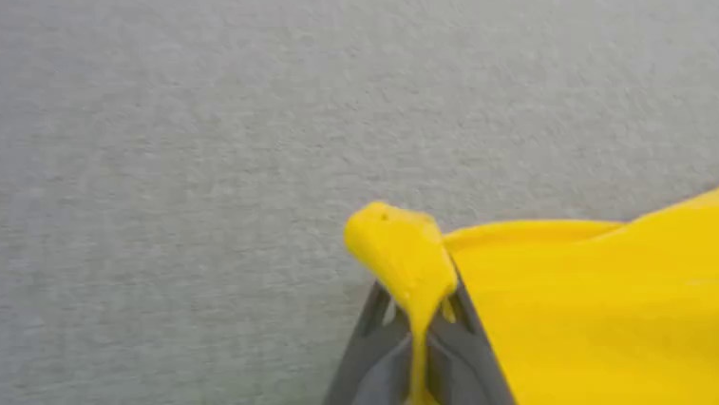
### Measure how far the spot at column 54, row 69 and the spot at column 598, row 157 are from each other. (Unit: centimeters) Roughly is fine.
23

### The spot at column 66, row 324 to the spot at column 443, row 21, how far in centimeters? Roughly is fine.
21

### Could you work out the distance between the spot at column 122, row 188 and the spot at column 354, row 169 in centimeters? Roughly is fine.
8

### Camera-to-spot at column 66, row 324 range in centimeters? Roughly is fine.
14

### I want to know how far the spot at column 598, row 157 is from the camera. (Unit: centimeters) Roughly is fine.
19

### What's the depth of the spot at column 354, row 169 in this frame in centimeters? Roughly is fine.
18

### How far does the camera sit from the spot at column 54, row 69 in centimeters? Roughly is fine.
20

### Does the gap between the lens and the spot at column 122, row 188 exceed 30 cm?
no

